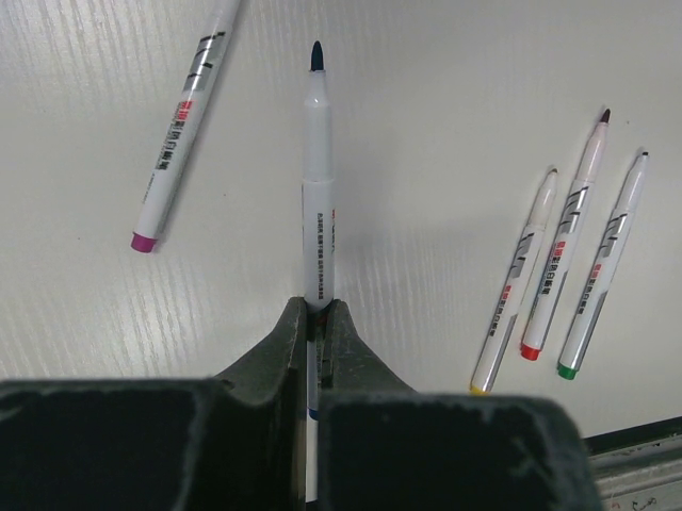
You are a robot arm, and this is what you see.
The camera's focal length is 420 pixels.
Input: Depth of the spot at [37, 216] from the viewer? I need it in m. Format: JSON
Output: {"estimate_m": 0.173}
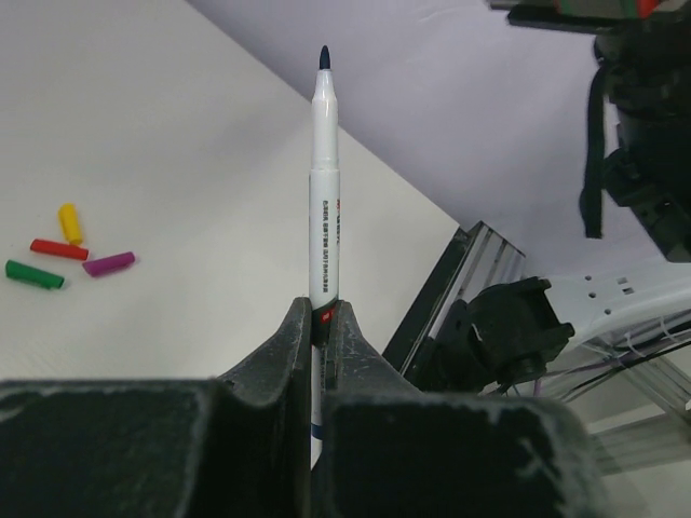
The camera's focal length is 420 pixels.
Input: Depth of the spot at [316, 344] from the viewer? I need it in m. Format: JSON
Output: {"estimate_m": 0.140}
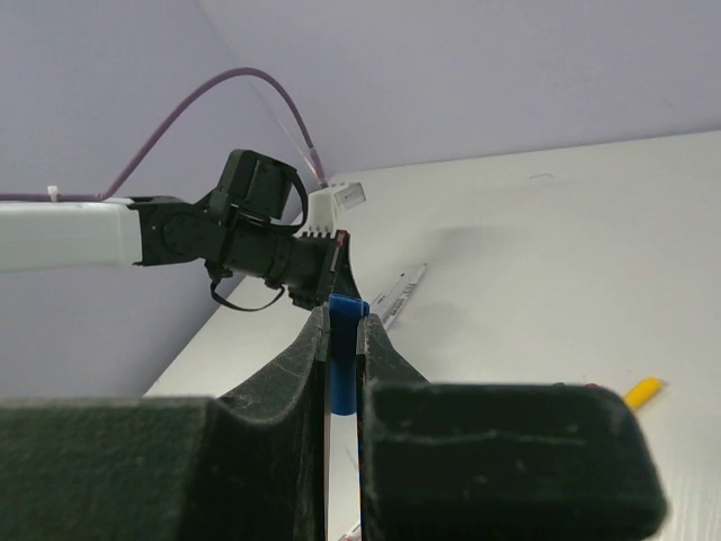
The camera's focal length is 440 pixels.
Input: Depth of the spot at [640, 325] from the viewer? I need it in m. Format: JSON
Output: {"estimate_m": 0.413}
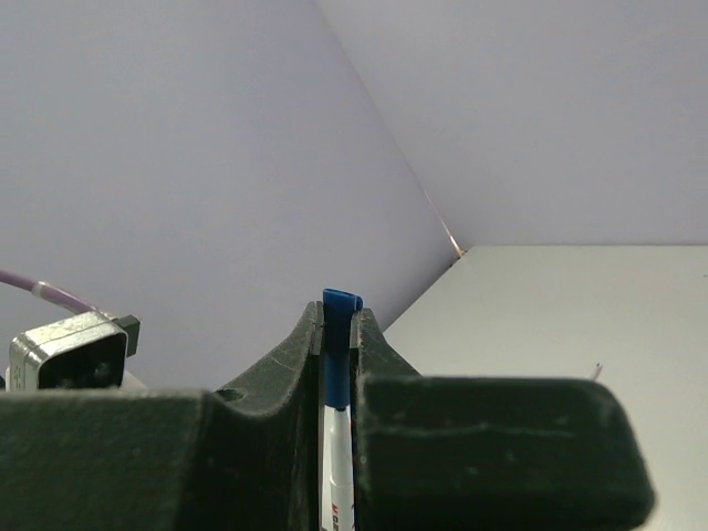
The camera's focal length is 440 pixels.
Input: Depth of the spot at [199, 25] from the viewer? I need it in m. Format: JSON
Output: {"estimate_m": 0.744}
